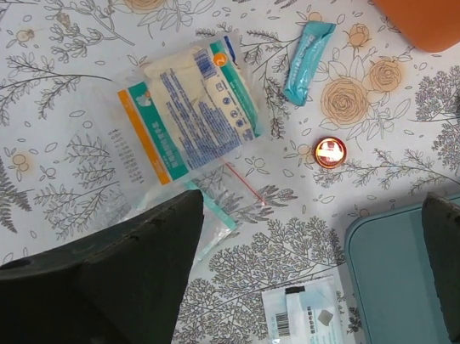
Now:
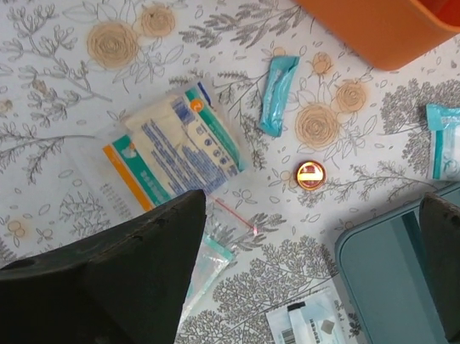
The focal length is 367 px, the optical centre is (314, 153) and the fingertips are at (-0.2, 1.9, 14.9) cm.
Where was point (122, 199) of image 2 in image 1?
[130, 148]
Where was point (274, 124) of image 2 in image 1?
[299, 92]
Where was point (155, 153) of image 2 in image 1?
[170, 104]
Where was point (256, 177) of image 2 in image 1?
[272, 147]
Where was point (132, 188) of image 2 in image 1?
[141, 137]
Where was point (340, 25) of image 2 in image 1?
out of view
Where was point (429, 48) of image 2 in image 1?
out of view
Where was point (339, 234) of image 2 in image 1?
[352, 221]
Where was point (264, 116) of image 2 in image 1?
[290, 83]
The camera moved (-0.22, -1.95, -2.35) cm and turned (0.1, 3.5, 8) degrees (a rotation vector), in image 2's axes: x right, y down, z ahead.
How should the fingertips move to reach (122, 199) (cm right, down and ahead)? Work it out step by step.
Match in image 1: (130, 148)
Lens distortion: small
Corrected for the turn = (130, 148) rotated by (-0.1, -3.5, -8) degrees = (102, 177)
Disparity in y = 177 − 199 = -22 px
Pixels from centre = 177 − 153 = 24 px
Depth = (focal length × move down − pixels from centre × move ahead) ÷ disparity = (367 × (-1.95) − 24 × (-2.35)) ÷ (-22) = (-715.65 − (-56.4)) ÷ (-22) = -659.25 ÷ (-22) = 30.0 cm
Right of the camera = (x − centre x) × depth ÷ focal length = (122 − 314) × 30.0 ÷ 367 = -15.7 cm
Down from the camera = (y − centre y) × depth ÷ focal length = (199 − 153) × 30.0 ÷ 367 = 3.8 cm
Offset = (right, down, depth) − fingertips = (-15.7, 3.8, 30.0) − (-0.2, 1.9, 14.9) = (-15.5, 1.9, 15.1) cm
Is that point where the fingertips would close? no
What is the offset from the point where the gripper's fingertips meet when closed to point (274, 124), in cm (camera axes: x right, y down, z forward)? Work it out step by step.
Match in image 1: (299, 92)
Lens distortion: small
Corrected for the turn = (299, 92) rotated by (-0.1, -3.5, -8) degrees = (268, 97)
Disparity in y = 97 − 124 = -27 px
Pixels from centre = 97 − 153 = -56 px
Depth = (focal length × move down − pixels from centre × move ahead) ÷ disparity = (367 × (-1.95) − (-56) × (-2.35)) ÷ (-27) = (-715.65 − 131.6) ÷ (-27) = -847.25 ÷ (-27) = 31.4 cm
Right of the camera = (x − centre x) × depth ÷ focal length = (274 − 314) × 31.4 ÷ 367 = -3.4 cm
Down from the camera = (y − centre y) × depth ÷ focal length = (124 − 153) × 31.4 ÷ 367 = -2.5 cm
Offset = (right, down, depth) − fingertips = (-3.4, -2.5, 31.4) − (-0.2, 1.9, 14.9) = (-3.2, -4.4, 16.5) cm
Is that point where the fingertips would close? no
